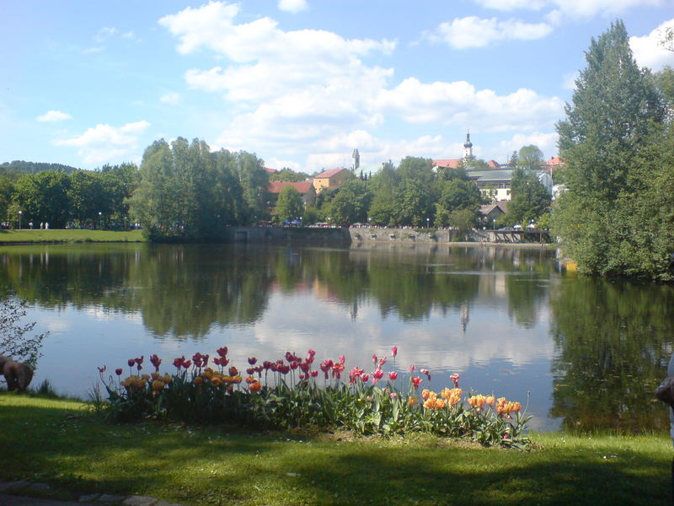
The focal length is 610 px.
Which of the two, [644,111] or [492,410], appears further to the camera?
[644,111]

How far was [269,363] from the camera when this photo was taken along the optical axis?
853 centimetres

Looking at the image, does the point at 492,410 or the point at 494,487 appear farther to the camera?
the point at 492,410

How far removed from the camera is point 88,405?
9.33m

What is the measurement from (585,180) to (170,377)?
37.3 metres

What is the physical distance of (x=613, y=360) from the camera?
16.9 m

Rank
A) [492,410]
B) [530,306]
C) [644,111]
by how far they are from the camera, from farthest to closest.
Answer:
[644,111]
[530,306]
[492,410]

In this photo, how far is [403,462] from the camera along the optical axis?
20.0ft

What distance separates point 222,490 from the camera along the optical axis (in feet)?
17.0

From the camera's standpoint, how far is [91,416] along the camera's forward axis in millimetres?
8102

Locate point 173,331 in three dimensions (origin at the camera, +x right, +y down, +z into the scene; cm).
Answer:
(-535, 259, 2009)

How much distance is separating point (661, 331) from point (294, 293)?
17.3 metres

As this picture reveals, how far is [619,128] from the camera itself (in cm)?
3916

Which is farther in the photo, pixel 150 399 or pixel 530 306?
pixel 530 306

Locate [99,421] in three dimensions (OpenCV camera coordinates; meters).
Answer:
(-3.04, 2.15, 7.84)

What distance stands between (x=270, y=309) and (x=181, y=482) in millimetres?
20633

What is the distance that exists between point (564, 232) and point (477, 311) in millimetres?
21911

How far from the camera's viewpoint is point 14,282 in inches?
1302

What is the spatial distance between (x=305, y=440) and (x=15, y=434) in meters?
3.26

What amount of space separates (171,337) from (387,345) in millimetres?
6731

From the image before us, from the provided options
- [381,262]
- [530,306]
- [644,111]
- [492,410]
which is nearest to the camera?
[492,410]

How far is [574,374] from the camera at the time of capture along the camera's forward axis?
1531 cm

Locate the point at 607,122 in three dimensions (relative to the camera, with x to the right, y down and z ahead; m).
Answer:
(17.47, -8.40, 39.47)
